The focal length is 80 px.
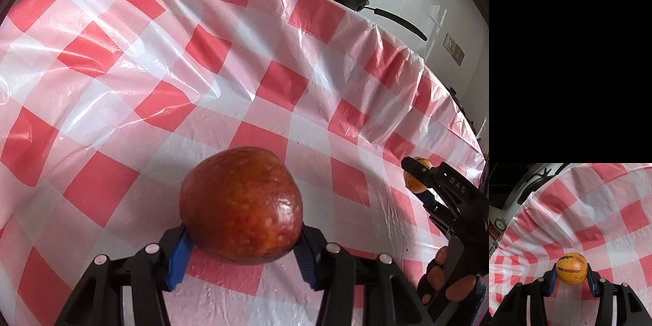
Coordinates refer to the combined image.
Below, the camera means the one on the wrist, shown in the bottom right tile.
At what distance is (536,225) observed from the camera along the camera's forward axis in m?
0.16

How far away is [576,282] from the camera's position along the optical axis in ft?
0.29

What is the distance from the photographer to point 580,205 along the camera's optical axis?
121 millimetres

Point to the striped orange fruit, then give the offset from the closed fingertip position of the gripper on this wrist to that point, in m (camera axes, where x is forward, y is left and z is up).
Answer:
(571, 268), offset (-0.042, 0.002, 0.012)

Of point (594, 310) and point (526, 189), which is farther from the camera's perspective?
point (526, 189)

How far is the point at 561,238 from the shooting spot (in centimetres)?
17.9

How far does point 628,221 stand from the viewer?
116mm

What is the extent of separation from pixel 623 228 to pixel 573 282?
0.14 m

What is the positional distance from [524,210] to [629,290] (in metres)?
0.22

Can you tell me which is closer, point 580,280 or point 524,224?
point 580,280

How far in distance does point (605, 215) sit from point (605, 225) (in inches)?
0.87

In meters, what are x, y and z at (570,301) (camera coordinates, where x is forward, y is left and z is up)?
(0.112, 0.001, -0.104)

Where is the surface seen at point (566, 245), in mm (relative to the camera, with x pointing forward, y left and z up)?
(200, 10, -3)

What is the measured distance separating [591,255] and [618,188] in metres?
0.15

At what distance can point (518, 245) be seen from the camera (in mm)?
228

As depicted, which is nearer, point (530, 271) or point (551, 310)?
point (551, 310)

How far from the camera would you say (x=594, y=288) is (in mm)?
66

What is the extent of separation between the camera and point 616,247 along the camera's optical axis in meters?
0.14
